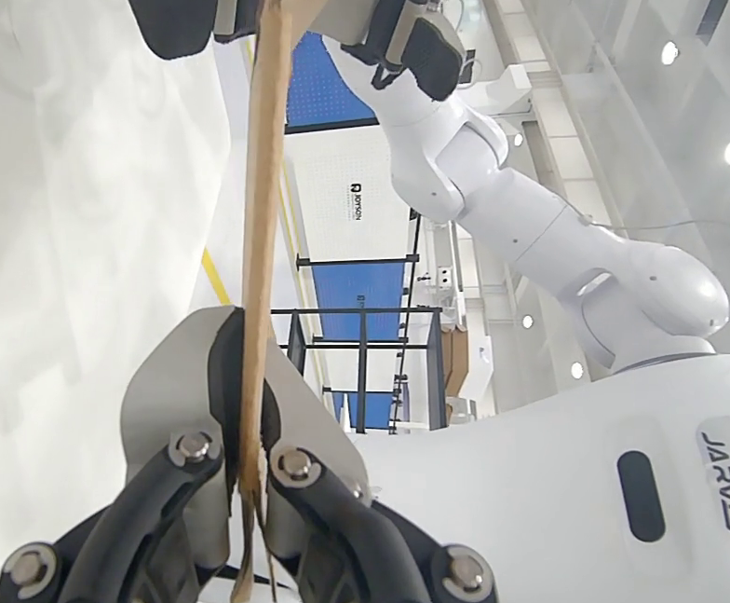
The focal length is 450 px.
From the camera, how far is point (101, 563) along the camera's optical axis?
5.7 cm

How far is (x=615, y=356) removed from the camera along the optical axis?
574 millimetres

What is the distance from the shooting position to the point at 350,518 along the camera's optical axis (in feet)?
0.251

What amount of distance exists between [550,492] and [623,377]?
135 millimetres

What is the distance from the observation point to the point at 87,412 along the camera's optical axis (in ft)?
0.869

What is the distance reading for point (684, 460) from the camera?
1.235 ft

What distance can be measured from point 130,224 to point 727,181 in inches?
188.36

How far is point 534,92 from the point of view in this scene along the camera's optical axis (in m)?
5.674

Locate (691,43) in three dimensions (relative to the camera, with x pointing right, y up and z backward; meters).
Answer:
(2.588, 2.054, -4.216)

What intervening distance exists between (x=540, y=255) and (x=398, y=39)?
0.405 m

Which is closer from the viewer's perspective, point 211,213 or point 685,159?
point 211,213

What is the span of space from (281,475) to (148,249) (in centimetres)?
34.4

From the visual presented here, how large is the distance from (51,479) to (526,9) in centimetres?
700.9

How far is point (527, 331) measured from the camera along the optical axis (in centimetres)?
566.0

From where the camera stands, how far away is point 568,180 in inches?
208.92

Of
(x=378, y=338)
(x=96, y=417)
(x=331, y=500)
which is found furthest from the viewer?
(x=378, y=338)

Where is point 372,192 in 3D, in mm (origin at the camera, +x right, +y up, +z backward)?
(51, 858, -3746)

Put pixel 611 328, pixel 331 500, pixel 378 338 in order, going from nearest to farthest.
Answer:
pixel 331 500 → pixel 611 328 → pixel 378 338

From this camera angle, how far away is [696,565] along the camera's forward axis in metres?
0.336

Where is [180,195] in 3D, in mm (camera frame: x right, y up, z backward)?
(-190, 113, -448)

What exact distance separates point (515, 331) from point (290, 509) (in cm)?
594.9

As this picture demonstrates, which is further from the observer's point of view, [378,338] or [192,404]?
[378,338]

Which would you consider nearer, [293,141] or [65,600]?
[65,600]
